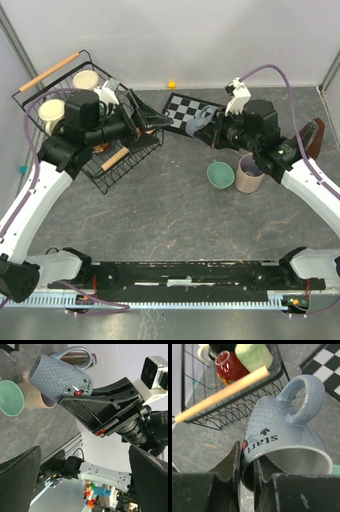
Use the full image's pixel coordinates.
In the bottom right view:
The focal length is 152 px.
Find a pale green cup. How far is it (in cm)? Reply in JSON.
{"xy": [254, 354], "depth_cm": 41.9}
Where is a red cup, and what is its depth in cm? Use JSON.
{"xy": [227, 365], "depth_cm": 46.7}
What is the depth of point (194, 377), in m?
0.729
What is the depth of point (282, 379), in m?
0.472
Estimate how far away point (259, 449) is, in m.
0.101
